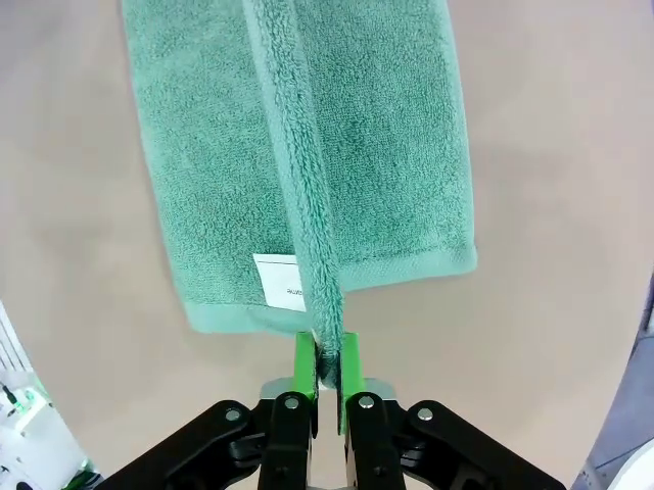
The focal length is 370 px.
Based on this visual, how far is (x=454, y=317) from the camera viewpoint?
249 mm

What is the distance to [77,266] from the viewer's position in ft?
0.758

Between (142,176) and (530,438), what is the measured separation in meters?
0.412

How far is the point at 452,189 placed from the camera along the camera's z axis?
21.7cm

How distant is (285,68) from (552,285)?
235 millimetres

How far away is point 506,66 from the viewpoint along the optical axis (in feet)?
0.626

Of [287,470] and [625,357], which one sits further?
[625,357]

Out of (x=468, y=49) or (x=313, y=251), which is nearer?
(x=313, y=251)

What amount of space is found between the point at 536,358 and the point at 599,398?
0.430ft

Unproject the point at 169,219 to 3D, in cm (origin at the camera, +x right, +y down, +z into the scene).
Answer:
(-10.2, -2.1, 22.0)

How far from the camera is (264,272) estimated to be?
0.761 feet

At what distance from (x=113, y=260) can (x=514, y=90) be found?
28.9 centimetres

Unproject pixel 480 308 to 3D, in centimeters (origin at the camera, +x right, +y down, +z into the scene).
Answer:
(10.8, 4.0, 24.7)

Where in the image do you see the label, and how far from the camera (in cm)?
[279, 282], 23.4 cm

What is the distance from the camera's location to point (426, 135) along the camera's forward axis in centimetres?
20.5

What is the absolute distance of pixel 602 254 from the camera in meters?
0.235

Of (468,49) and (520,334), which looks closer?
(468,49)

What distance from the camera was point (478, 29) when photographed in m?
0.183

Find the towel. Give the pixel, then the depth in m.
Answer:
(307, 154), 0.138 m
